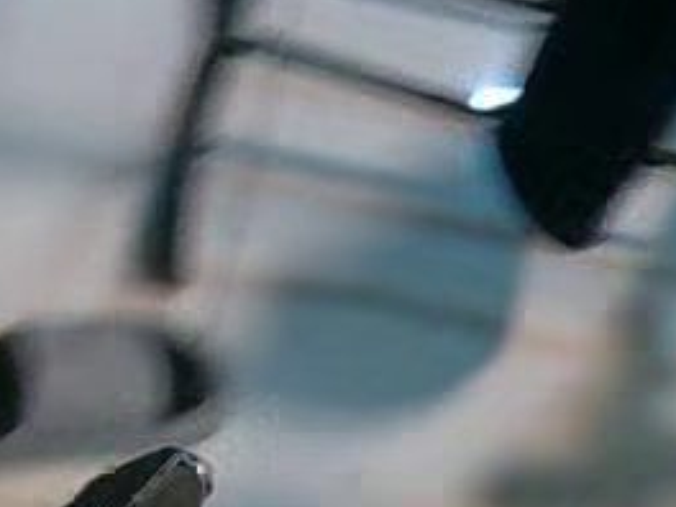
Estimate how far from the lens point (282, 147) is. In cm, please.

95.5

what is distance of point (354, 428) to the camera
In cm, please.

81.3

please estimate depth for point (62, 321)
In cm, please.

83.7

